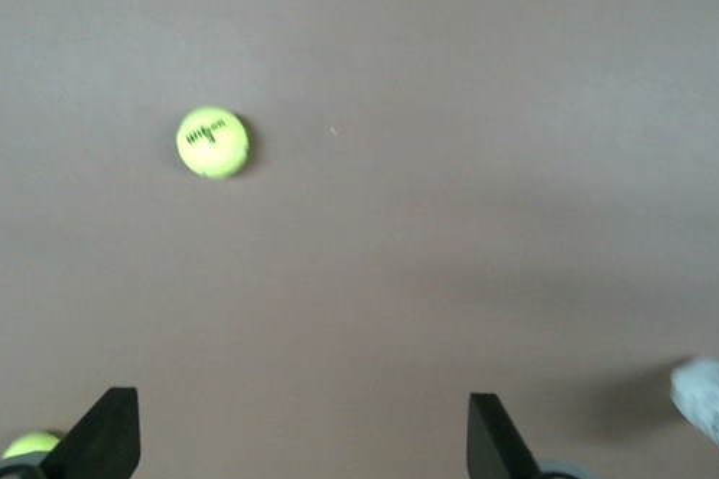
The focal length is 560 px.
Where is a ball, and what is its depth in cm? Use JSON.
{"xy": [211, 133], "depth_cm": 53.7}
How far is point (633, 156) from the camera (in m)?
0.592
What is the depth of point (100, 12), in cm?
58.0
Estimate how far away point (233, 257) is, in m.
0.616
